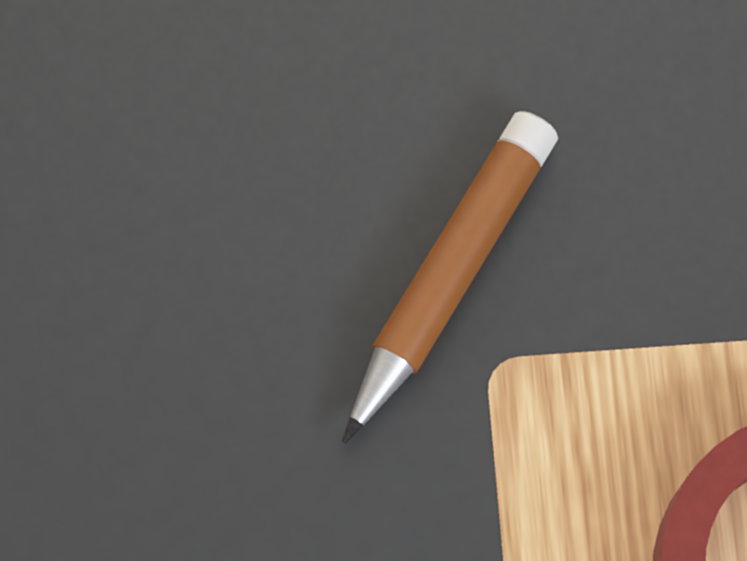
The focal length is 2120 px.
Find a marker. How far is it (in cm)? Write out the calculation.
Pixel: (453, 262)
Endpoints: (343, 442), (541, 118)
Apparent size = sqrt((541 - 343)^2 + (442 - 118)^2) = 380 px
Real size: about 13.0 cm
Distance = focal length * real size / apparent size = 2120 * 13.0 / 380 = 72.5 cm
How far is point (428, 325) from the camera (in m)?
0.706
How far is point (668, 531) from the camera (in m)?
0.679
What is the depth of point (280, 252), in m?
0.730
